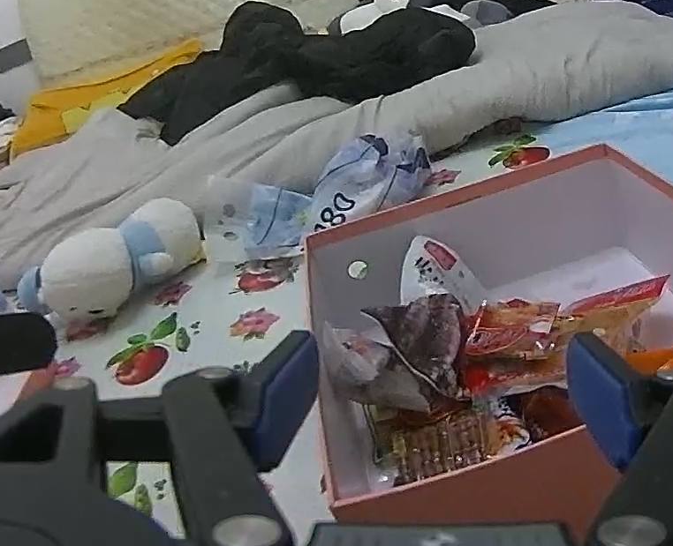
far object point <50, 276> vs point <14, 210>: point <14, 210>
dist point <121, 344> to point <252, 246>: 21.1 cm
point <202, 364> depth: 68.4 cm
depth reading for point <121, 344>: 76.8 cm
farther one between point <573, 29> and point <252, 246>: point <573, 29>
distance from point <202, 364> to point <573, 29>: 87.6 cm
